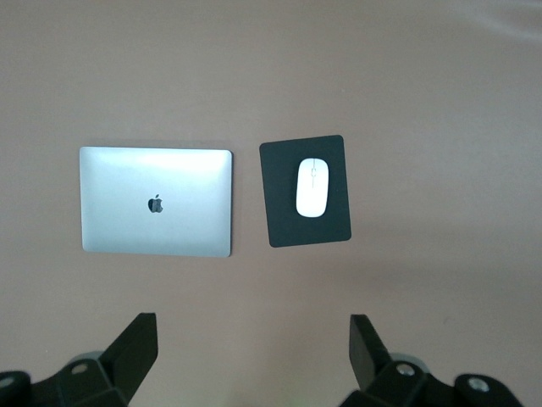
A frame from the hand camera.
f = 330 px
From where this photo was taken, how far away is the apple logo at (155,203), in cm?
I'd say 65.0 centimetres.
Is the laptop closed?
Yes, the laptop is closed.
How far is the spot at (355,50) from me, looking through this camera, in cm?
Somewhere near 62.3 centimetres.
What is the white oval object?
It is a computer mouse.
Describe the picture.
A closed silver laptop lies beside a white mouse on a dark mouse pad, on a plain beige surface, with two black gripper parts at the bottom edge.
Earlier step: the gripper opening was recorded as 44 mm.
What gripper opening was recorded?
The recorded gripper opening was 44 mm.
